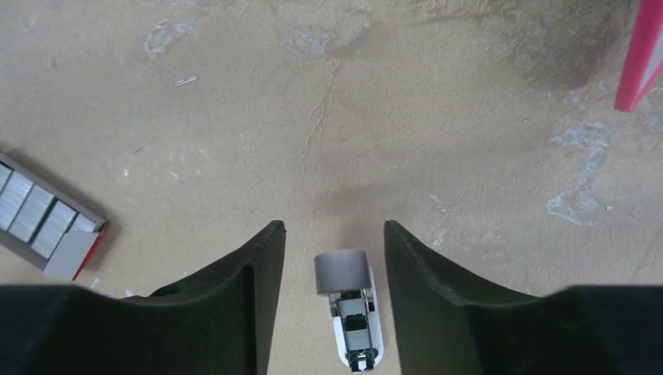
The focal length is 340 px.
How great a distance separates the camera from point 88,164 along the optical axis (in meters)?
0.192

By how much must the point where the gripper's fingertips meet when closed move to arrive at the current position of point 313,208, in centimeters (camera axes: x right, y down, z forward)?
(-1.2, -0.7, 4.5)

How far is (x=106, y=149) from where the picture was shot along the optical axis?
0.624 feet

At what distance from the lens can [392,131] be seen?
187 millimetres

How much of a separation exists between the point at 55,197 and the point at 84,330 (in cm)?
20.2

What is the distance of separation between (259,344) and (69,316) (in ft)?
0.239

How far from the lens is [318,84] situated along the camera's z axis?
18.3 centimetres

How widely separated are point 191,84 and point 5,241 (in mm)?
141

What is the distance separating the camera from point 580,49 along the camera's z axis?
17.8 centimetres

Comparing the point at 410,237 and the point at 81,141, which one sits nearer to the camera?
the point at 410,237

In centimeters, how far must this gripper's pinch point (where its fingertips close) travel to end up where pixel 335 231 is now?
4.8

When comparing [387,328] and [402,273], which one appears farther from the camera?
[387,328]

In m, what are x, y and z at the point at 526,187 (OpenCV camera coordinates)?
(0.107, -0.003, 0.191)

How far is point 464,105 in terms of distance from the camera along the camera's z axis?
0.603 feet

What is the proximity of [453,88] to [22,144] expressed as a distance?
0.797 ft

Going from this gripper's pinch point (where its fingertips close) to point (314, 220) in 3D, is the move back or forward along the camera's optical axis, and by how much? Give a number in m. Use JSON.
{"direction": "forward", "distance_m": 0.046}

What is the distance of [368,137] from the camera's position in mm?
187

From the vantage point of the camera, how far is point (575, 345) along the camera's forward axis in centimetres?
3.5

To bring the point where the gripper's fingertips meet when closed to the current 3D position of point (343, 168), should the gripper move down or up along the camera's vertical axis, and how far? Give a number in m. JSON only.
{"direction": "up", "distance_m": 0.029}

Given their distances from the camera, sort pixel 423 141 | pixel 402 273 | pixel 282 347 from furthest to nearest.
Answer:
pixel 282 347
pixel 423 141
pixel 402 273

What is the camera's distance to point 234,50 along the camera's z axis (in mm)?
181

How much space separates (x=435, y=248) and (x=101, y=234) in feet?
0.621

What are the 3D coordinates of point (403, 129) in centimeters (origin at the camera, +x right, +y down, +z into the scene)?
(3.6, -3.5, 18.6)

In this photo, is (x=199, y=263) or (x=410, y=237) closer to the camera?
(x=410, y=237)

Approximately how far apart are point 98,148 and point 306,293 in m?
0.145

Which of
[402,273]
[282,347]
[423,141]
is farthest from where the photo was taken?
[282,347]

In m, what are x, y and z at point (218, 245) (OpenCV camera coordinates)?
(-0.070, 0.031, 0.199)
